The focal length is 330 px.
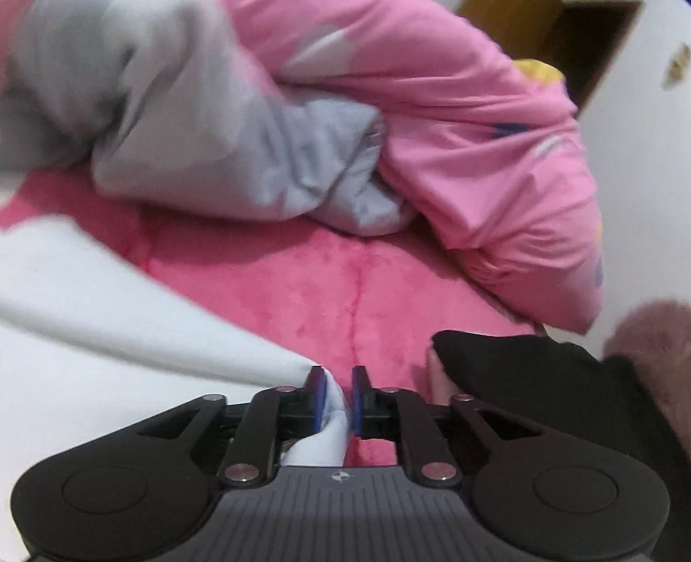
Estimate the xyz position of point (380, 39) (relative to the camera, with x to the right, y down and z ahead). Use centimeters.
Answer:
(2.8, -18.9, 21.5)

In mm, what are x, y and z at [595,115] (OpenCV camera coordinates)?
(1162, -786, 1113)

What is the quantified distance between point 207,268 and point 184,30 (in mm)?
131

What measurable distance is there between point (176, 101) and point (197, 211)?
0.079 metres

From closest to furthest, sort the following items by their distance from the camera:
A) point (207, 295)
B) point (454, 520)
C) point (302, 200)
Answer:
point (454, 520), point (207, 295), point (302, 200)

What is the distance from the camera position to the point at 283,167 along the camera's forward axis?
19.6 cm

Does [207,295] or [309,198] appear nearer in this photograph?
[207,295]

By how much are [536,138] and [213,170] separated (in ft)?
0.997

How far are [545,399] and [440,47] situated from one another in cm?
27.3

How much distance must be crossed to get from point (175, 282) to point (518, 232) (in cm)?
29.4

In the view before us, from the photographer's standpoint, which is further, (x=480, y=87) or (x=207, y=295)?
(x=480, y=87)

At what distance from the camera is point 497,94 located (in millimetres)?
267

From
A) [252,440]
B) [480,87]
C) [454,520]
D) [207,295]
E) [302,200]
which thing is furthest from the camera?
[480,87]

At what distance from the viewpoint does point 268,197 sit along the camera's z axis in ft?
0.608

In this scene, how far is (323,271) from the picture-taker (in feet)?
0.785

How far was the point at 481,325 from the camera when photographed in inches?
11.69

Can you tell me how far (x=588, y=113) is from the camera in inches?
45.81

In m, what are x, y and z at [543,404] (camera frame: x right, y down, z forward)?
(0.103, 0.063, 0.145)

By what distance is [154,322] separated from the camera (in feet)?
0.371

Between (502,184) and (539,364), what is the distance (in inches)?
7.31

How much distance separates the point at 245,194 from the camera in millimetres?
174

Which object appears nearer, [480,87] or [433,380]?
[433,380]

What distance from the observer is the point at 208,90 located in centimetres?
12.1
